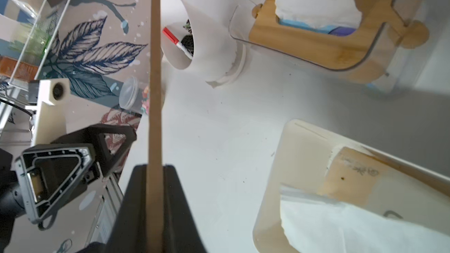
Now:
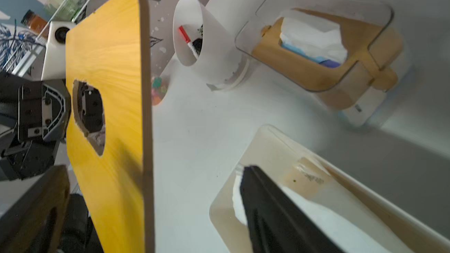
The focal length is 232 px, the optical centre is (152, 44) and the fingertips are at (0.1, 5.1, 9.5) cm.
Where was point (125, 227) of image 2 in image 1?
out of view
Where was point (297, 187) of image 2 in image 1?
[349, 187]
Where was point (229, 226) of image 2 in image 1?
[281, 250]
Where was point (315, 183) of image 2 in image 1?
[368, 176]
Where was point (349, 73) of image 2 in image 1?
[378, 39]
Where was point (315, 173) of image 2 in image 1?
[365, 164]
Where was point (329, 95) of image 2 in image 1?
[360, 69]
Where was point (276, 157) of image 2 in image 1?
[313, 154]
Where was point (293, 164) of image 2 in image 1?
[335, 157]
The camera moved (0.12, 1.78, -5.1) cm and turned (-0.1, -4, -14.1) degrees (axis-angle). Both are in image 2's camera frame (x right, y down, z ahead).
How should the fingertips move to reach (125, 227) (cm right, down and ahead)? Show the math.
Same point in image 1: out of view, so can't triangulate
Estimated depth ≈ 9.1 cm
Right of the camera ≈ -1.1 cm
Down from the camera ≈ 6.7 cm
Offset = (right, down, depth) − fingertips = (-1.1, 6.7, 9.1) − (0.1, 5.1, 9.5) = (-1.2, 1.6, -0.4) cm
Between the fingers? maybe
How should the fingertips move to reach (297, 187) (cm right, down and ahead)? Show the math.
Same point in image 1: (349, 187)
Lens distortion: small
Without the rotation = (349, 187) rotated by (0.1, 4, 14.1) degrees = (334, 243)
Disparity in y = 243 − 187 = 56 px
Pixels from centre = 243 − 44 = 199 px
Depth = (focal length × move down − pixels from centre × move ahead) / disparity = (232 × 1.78 − 199 × (-5.1)) / 56 = (412.96 − (-1014.9)) / 56 = 1427.86 / 56 = 25.5 cm
Right of the camera ≈ 16.0 cm
Down from the camera ≈ 14.7 cm
Offset = (right, down, depth) − fingertips = (16.0, 14.7, 25.5) − (0.1, 5.1, 9.5) = (15.9, 9.6, 16.0) cm
Between the fingers? no
